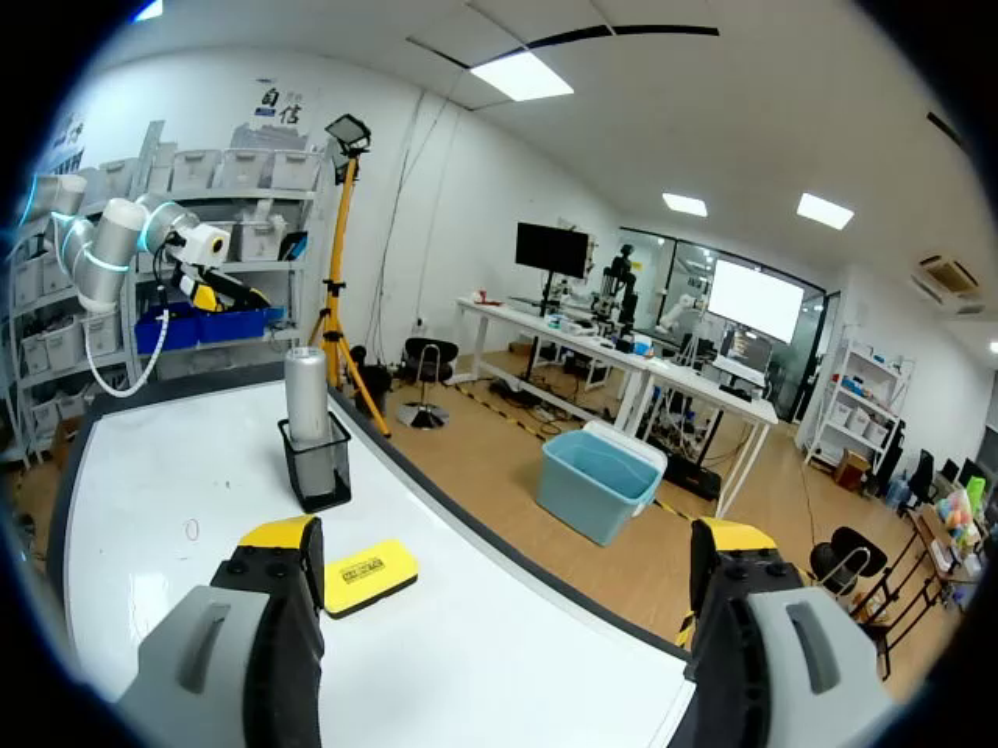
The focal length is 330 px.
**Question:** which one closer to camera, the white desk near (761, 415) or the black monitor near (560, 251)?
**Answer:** The white desk

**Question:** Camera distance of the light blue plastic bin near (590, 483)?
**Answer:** Approximately 1325 mm

